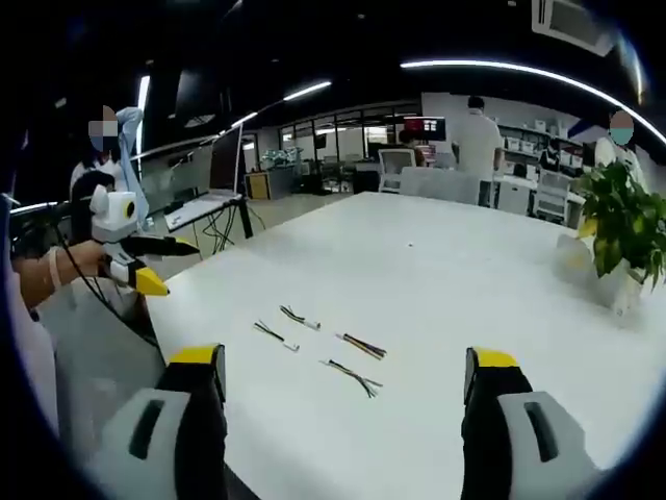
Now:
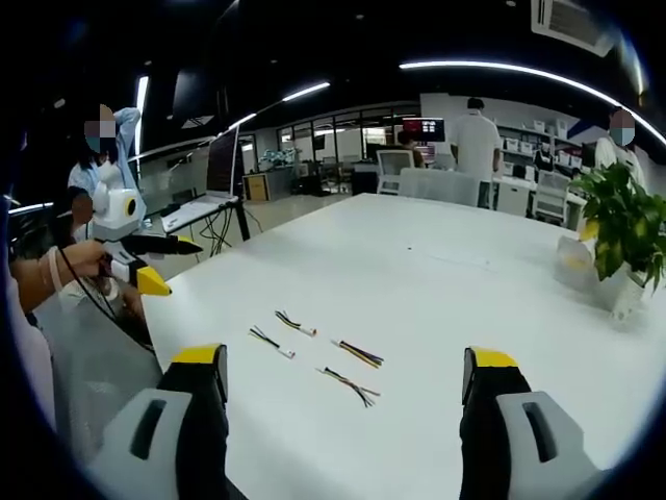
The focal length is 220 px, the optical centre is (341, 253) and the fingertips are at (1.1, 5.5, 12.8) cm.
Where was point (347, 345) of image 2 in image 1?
[350, 338]
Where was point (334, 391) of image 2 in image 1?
[337, 382]
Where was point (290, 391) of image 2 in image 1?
[294, 383]
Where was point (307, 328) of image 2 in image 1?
[311, 322]
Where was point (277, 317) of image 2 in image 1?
[281, 311]
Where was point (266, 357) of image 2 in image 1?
[271, 350]
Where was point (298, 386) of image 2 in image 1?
[302, 378]
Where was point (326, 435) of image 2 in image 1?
[329, 426]
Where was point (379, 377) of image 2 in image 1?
[381, 369]
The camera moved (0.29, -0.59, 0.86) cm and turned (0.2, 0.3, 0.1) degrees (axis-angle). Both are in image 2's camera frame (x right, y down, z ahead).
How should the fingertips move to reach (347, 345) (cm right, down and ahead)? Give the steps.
In image 1: (350, 338)
Lens distortion: small
Corrected for the turn = (350, 338) rotated by (-0.2, -0.3, -0.1) degrees = (349, 339)
Disparity in y = 339 - 345 = -6 px, too small to triangulate
Depth by eye ≈ 29.6 cm
Right of the camera ≈ 0.9 cm
Down from the camera ≈ 13.2 cm
Offset = (right, down, depth) - fingertips = (0.9, 13.2, 29.6) - (1.1, 5.5, 12.8) = (-0.2, 7.7, 16.8) cm
Would closing now pinch that exact spot? no
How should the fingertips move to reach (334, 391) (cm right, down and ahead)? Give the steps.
In image 1: (337, 382)
Lens distortion: too large to triangulate
Depth by eye ≈ 23.0 cm
Right of the camera ≈ -0.8 cm
Down from the camera ≈ 16.7 cm
Offset = (right, down, depth) - fingertips = (-0.8, 16.7, 23.0) - (1.1, 5.5, 12.8) = (-1.9, 11.2, 10.2) cm
Would closing now pinch that exact spot? no
